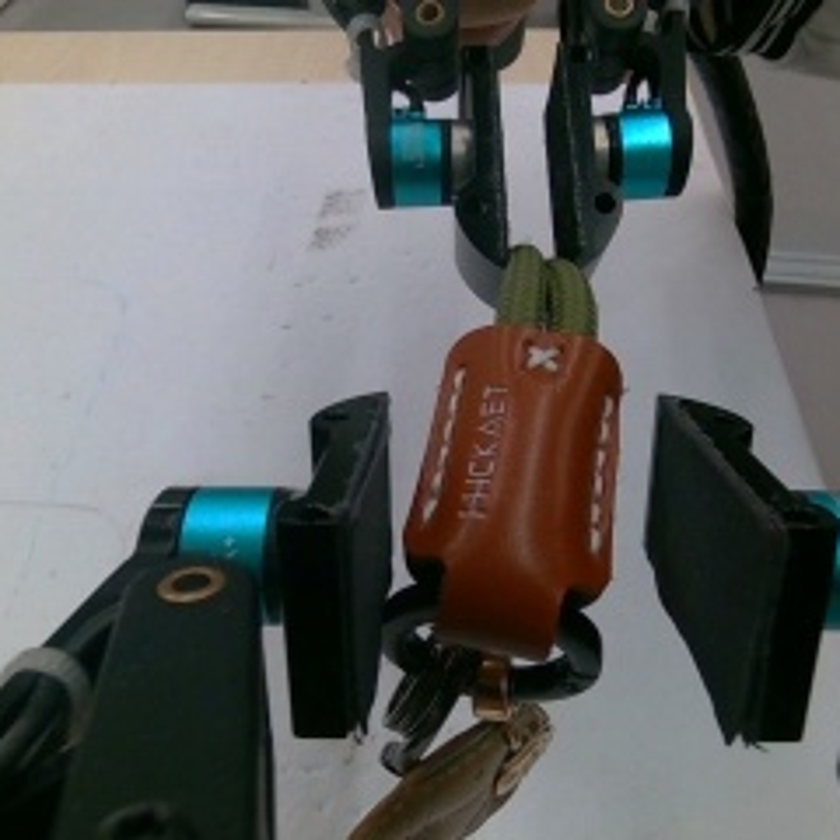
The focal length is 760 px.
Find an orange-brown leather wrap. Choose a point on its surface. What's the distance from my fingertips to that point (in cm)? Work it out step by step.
Where the fingertips would meet: at (517, 462), depth ~ 11.2 cm
Orange-brown leather wrap: at (512, 502), depth ~ 7.7 cm
Ahead = object depth - fingertip depth = 7.7 - 11.2 = -3.5 cm
Right of the fingertips ~ -0.4 cm
Down from the fingertips ~ 0.2 cm
Distance = sqrt(ahead**2 + right**2 + down**2) = sqrt((-3.5)**2 + (-0.4)**2 + 0.2**2) = 3.5 cm
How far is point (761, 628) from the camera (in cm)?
7.2
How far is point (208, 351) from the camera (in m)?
0.344
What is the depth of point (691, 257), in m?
0.381
